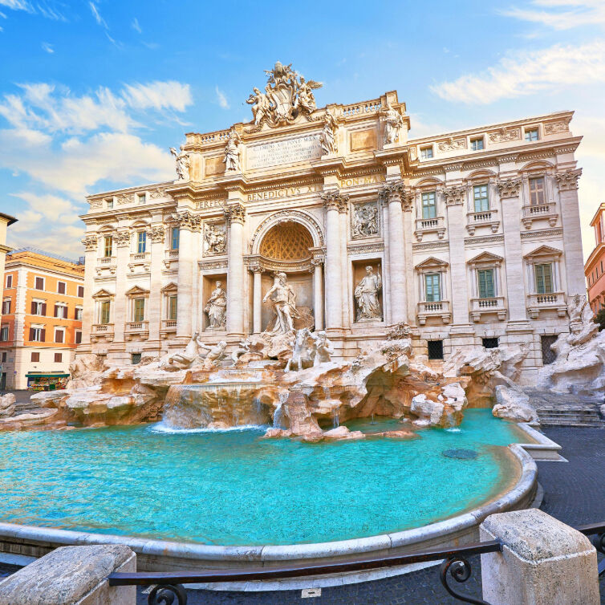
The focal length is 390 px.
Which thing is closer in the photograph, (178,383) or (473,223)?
(178,383)

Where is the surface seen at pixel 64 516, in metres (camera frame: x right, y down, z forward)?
(-3.16, 2.84, 5.15)

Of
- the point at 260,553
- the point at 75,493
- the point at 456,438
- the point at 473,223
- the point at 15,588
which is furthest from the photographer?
the point at 473,223

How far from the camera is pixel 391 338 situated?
19.0 meters

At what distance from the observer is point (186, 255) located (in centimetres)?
2333

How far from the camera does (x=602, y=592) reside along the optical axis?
348 cm

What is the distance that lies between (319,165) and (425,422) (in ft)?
48.5

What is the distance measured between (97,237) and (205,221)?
8569 millimetres

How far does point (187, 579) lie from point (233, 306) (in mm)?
20355

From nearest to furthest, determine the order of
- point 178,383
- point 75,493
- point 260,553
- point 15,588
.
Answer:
point 15,588 < point 260,553 < point 75,493 < point 178,383

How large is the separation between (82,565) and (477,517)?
160 inches

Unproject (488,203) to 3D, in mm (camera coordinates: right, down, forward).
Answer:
(9603, -5123, 20062)

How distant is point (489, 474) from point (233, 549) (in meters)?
4.68

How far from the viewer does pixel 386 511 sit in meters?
5.05

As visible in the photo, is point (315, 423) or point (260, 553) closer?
point (260, 553)

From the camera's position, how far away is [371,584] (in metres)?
3.66

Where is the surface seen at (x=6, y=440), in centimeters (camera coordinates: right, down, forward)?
(-805, 376, 1054)

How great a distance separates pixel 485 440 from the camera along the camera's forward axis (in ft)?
30.2

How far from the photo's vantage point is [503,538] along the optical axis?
7.75 feet

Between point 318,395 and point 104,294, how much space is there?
19953mm

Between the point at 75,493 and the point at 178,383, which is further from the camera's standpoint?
the point at 178,383

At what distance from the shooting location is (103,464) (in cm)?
787

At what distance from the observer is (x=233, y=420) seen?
1237 centimetres
